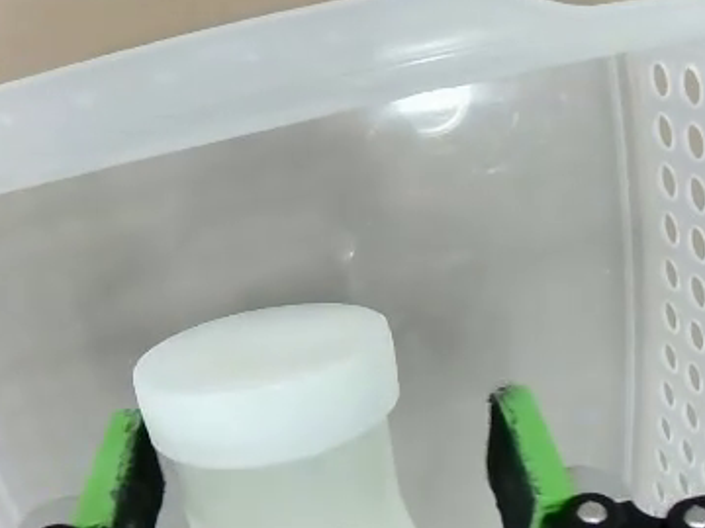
How far does the camera sit from the point at (592, 349) (inches)? Answer in JSON. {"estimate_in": 7.3}
Can you tell if the point at (561, 22) is closer to the camera than the point at (545, 354)? Answer in JSON. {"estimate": true}
For this image, is the camera closer to the point at (623, 345) or not, when compared with the point at (392, 159)? Answer in JSON. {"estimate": false}
Tell me how far it is between the point at (623, 345) and the point at (545, 354). Answer in inches. Answer in JSON. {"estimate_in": 0.9}
What is the depth value of the point at (594, 233) (inches)? Answer in JSON. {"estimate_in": 6.8}
